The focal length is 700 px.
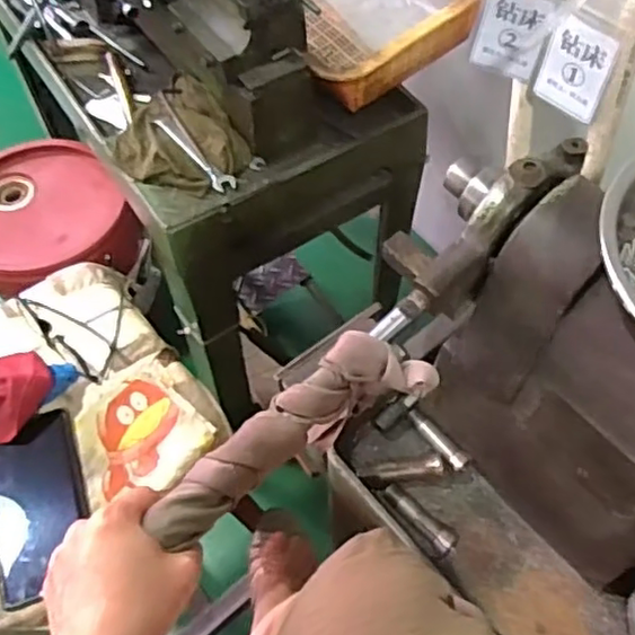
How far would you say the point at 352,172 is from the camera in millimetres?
895

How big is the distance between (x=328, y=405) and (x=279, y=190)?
16.85 inches

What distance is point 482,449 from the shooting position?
62.4cm

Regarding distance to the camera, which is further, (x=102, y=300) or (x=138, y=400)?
(x=102, y=300)

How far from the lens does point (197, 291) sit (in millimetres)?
866

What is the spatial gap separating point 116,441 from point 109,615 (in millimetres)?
324

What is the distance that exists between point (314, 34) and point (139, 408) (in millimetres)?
580

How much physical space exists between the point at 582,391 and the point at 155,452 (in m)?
0.398

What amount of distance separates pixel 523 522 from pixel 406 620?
295mm

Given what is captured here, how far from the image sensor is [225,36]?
0.763 meters

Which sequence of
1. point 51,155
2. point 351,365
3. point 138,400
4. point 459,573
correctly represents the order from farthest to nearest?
point 51,155 > point 138,400 > point 459,573 > point 351,365

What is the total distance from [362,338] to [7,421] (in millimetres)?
374

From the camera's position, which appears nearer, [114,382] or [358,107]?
[114,382]

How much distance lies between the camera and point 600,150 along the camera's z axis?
63.0 centimetres

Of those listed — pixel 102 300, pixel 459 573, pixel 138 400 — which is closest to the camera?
pixel 459 573

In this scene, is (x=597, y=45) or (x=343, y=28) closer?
(x=597, y=45)

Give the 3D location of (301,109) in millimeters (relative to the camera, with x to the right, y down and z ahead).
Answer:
(-17, -247, 821)

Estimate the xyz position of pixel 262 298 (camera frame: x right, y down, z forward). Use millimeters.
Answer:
(-115, -44, 1525)

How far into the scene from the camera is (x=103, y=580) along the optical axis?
39.1 centimetres

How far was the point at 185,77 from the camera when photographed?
2.894 feet

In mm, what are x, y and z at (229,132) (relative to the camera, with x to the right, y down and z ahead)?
(-101, -217, 819)

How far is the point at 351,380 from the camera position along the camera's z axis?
0.453 m

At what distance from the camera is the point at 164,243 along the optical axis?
821 mm
